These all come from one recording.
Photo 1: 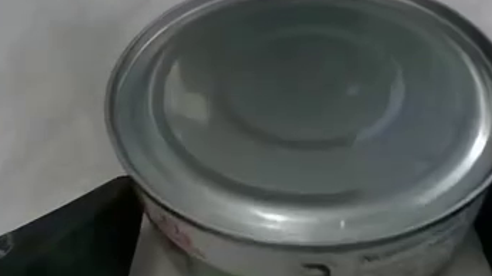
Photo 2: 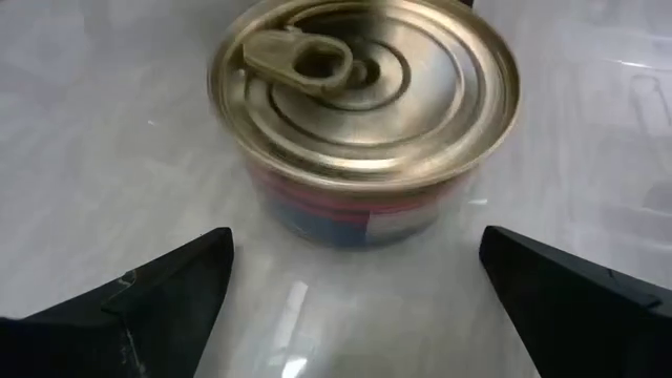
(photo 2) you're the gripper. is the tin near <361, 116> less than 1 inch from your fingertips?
Nope.

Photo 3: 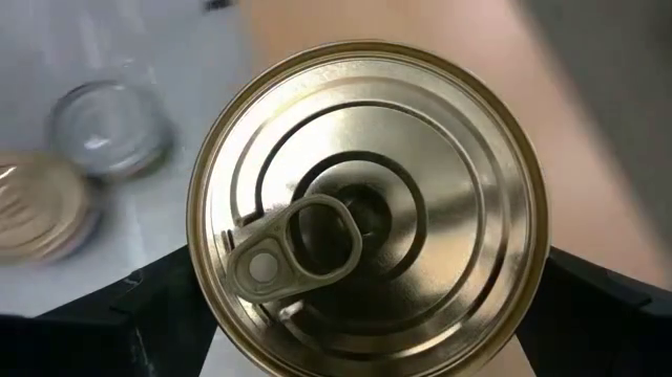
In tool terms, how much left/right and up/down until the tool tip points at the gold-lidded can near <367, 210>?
0.1 inches to the left, 0.7 inches up.

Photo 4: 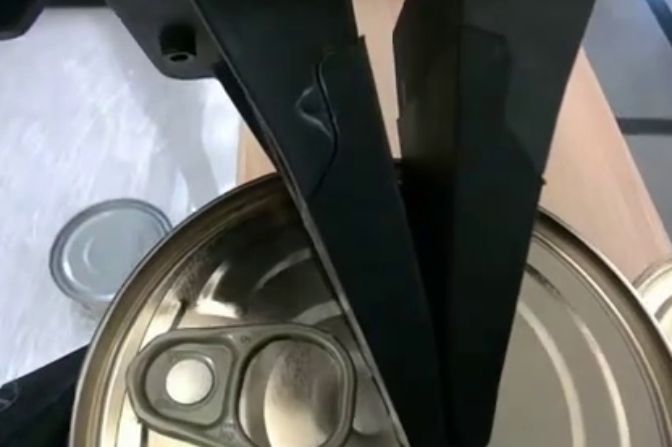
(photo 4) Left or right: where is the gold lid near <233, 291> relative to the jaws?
Left.

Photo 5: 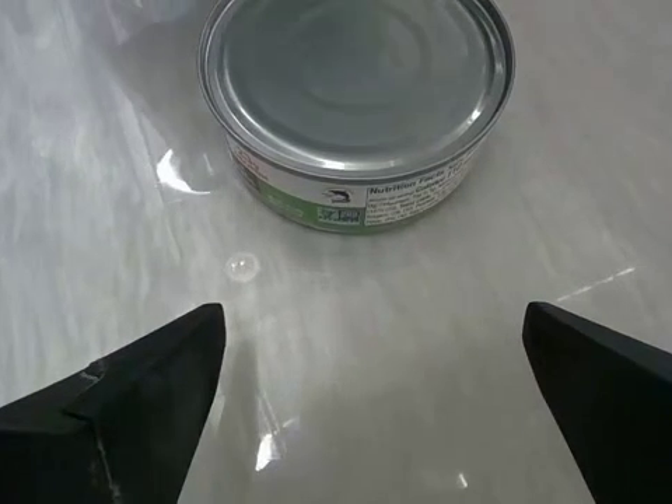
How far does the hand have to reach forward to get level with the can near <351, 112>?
1.3 inches.

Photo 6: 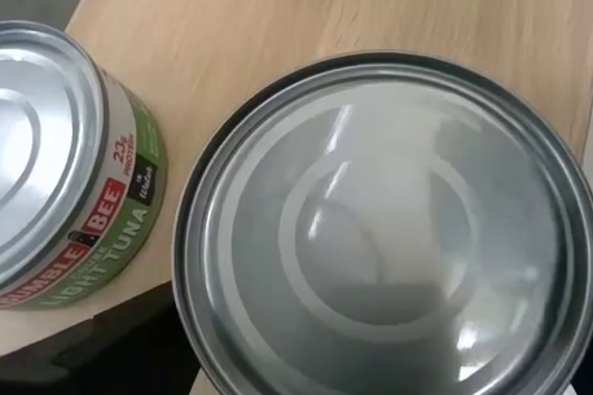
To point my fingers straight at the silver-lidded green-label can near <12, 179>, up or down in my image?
Up.

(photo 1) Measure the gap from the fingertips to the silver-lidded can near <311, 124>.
1.0 inches.

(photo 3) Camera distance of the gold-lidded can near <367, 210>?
3.6 inches.

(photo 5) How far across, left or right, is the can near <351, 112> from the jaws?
0.3 inches to the left.

